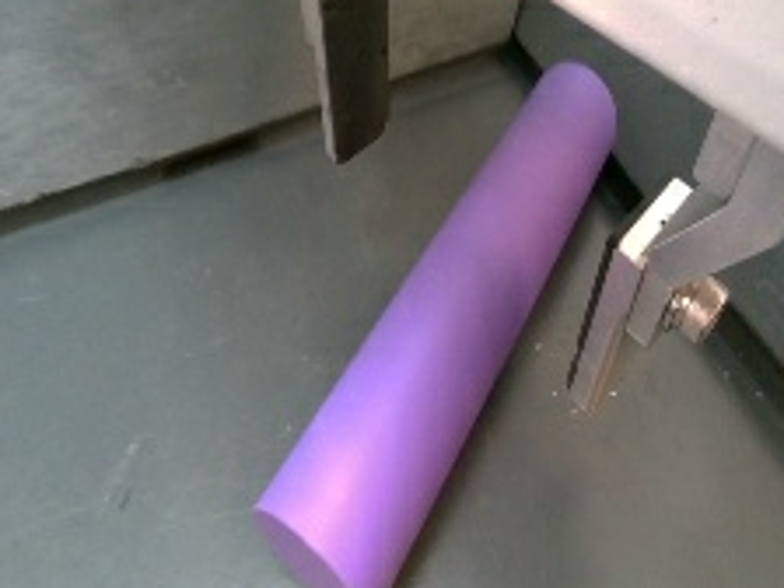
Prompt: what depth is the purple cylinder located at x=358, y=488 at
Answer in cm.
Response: 11.4 centimeters

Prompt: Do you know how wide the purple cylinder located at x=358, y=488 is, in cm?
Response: 3.2 centimeters

